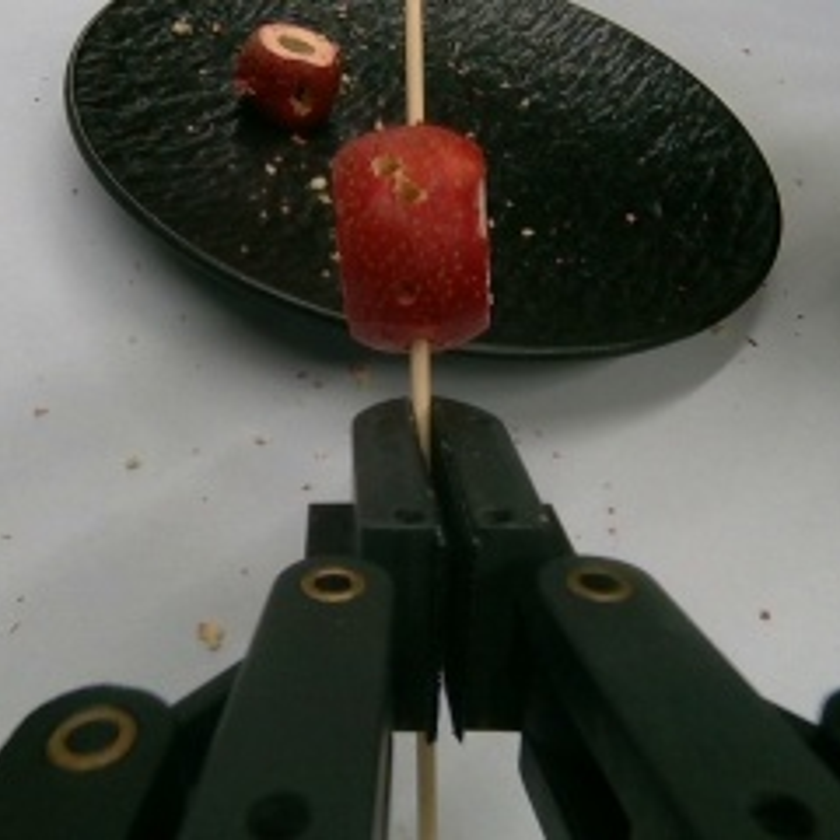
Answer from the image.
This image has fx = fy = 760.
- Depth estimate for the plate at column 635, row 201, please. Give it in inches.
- 9.0 inches.
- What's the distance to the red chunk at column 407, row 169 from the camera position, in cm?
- 8.3 centimetres.
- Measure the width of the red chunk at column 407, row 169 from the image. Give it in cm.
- 1.7 centimetres.
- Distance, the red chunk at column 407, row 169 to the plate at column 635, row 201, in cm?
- 17.0 centimetres.
